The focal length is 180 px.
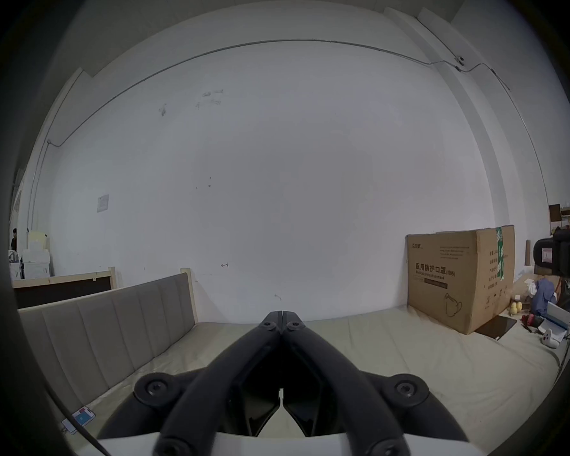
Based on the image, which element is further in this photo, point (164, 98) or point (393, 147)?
point (164, 98)

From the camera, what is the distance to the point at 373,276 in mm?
1088

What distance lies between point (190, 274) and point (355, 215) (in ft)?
3.87

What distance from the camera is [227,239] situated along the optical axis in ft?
3.73

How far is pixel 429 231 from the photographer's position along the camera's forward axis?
3.601ft

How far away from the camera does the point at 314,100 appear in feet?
3.97

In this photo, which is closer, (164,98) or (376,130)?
(376,130)

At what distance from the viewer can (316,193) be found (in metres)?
1.14

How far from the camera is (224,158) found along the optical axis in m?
1.19

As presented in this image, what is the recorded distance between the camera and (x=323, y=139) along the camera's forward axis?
117.5 centimetres

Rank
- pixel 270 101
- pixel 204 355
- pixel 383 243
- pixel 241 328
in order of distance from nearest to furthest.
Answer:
pixel 204 355
pixel 241 328
pixel 383 243
pixel 270 101

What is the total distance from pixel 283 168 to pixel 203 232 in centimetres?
68.2

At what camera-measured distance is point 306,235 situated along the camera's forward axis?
3.685 ft

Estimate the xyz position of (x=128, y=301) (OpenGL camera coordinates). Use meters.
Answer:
(-0.649, -0.300, -0.526)

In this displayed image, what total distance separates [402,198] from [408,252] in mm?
384

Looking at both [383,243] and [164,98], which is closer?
[383,243]

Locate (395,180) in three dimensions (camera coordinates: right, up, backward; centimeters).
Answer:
(79.6, 34.9, -113.6)

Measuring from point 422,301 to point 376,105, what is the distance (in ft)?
5.06

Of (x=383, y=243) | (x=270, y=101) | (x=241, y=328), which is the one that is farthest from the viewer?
(x=270, y=101)

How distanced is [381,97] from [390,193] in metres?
0.94

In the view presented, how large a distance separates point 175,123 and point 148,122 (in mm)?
408

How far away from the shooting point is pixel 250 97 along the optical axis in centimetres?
123.1

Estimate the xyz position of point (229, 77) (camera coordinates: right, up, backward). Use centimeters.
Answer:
(-50.5, 141.4, -126.8)
